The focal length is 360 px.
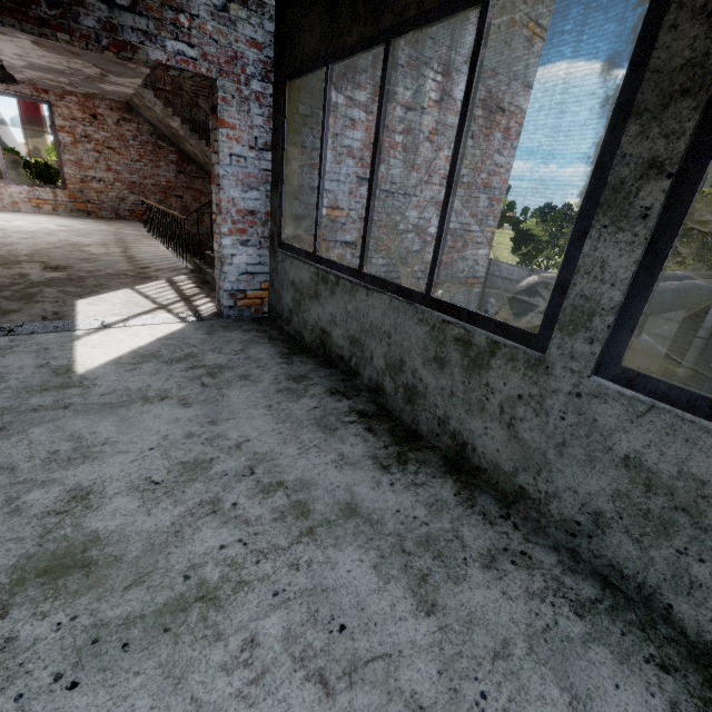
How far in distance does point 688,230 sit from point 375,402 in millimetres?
22890

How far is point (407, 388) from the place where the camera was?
243 centimetres

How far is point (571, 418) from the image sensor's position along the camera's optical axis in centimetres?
158

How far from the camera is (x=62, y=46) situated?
605 centimetres

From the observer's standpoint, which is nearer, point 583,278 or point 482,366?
point 583,278

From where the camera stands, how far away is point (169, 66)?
2.95 metres

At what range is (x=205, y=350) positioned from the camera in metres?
3.17

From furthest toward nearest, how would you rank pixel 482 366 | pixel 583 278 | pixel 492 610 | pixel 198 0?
pixel 198 0
pixel 482 366
pixel 583 278
pixel 492 610

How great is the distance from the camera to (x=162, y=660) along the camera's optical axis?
1.10 metres

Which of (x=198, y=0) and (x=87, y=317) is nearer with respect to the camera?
(x=198, y=0)

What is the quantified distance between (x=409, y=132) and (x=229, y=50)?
2.22 m

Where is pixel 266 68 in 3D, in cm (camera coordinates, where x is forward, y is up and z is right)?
(330, 267, -83)

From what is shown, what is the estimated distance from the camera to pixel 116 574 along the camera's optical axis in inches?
51.9

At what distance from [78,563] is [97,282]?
4467 mm

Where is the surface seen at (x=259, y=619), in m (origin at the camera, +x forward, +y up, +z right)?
(1.24, -0.92, -0.33)

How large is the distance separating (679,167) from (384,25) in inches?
74.7

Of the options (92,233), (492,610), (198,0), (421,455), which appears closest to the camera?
(492,610)

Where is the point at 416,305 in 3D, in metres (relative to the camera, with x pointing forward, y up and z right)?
(2.31, 0.33, 0.39)

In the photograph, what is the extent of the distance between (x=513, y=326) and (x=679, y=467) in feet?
2.70

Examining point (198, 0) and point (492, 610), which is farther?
point (198, 0)

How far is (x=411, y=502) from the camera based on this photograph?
5.96 ft

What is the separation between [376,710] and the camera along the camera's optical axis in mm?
1051

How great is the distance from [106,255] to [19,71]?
20.1 ft
